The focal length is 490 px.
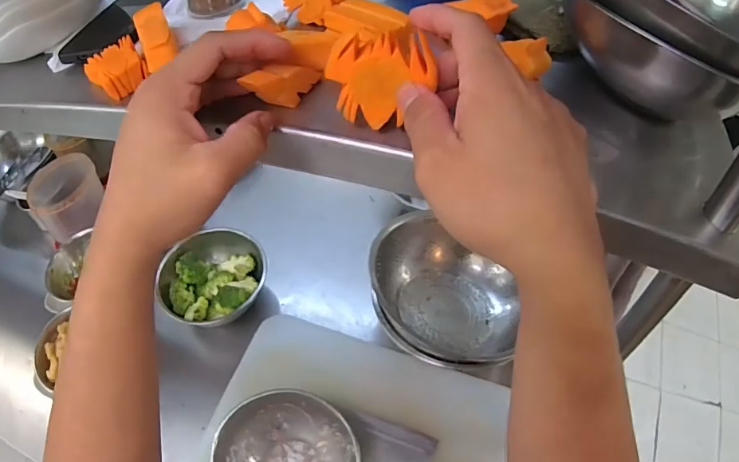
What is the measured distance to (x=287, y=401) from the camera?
55.3 cm

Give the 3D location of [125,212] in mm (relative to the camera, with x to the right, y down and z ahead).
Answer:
(-120, -13, 223)

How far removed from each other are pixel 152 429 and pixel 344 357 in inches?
15.55

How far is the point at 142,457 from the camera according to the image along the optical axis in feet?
0.796

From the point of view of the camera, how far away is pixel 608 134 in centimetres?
28.0

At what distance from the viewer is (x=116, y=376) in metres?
0.225

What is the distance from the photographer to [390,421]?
1.952 ft

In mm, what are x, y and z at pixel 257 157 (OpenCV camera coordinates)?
(-57, -39, 246)

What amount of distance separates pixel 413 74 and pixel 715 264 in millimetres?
199

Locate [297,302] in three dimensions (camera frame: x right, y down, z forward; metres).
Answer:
(-0.112, 0.110, 0.753)

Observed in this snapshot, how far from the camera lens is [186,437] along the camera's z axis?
0.586 meters

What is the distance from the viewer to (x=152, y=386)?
0.262 m

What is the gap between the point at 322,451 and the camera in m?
0.567

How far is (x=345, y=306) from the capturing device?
0.758 meters
